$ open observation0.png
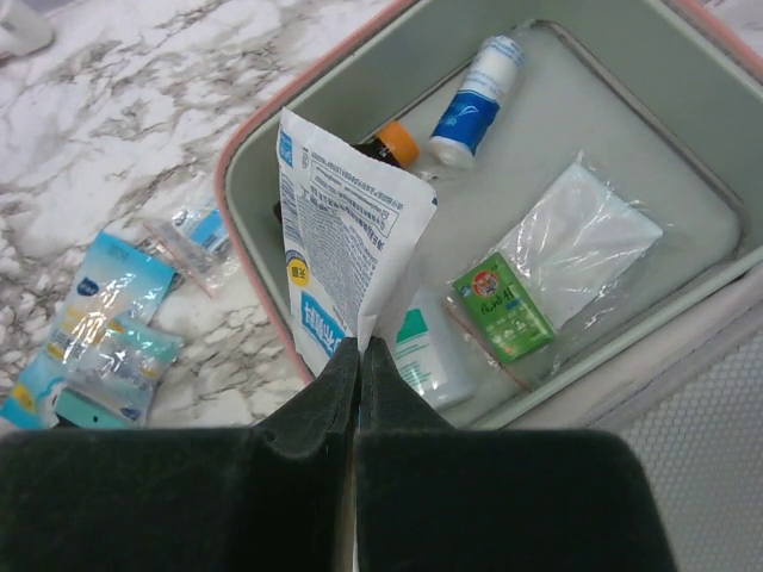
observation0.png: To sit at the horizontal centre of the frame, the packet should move right.
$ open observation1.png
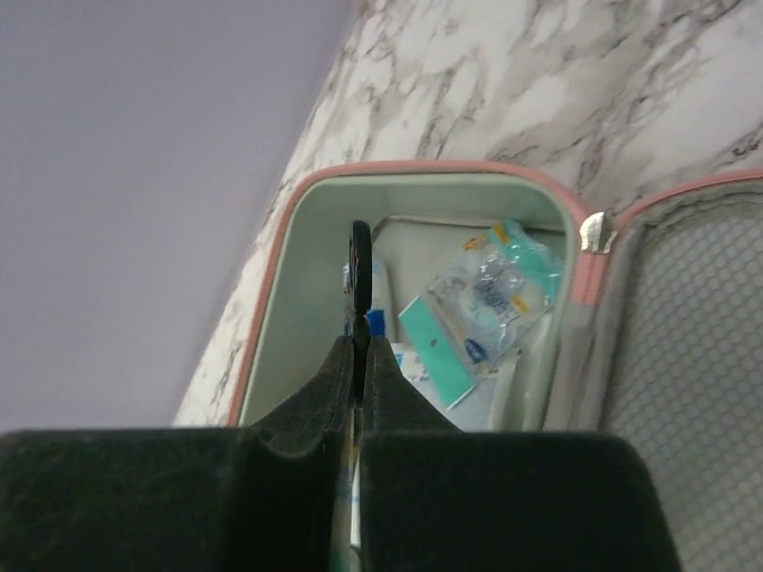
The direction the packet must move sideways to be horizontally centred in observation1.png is left.
